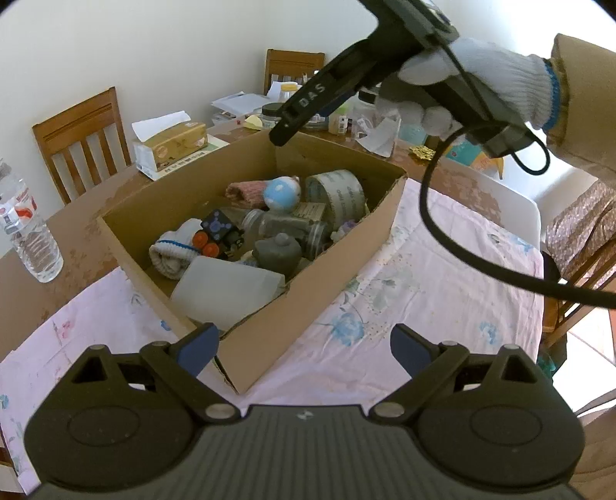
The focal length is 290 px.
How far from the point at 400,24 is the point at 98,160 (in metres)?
1.254

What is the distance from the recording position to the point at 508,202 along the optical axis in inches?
19.22

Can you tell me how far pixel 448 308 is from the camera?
308mm

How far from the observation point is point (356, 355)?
268 millimetres

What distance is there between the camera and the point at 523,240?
401 mm

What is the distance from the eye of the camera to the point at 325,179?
0.338 metres

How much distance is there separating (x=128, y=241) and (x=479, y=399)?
34.7 cm

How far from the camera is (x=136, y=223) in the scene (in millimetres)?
290

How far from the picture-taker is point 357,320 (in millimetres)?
297

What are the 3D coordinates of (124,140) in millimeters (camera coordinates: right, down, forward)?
(-755, -499, 953)

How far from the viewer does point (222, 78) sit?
1234mm

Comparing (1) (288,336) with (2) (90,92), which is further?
(2) (90,92)

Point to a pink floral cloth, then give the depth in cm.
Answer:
(443, 277), 34.1 cm

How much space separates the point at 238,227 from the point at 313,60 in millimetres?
1296

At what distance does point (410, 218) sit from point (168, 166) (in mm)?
445

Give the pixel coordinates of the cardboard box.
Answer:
(246, 246)

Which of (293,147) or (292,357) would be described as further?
(293,147)

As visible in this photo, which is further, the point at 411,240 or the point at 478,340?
the point at 411,240

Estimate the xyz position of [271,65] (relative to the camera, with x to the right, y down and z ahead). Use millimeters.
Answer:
(-186, -1084, 1329)
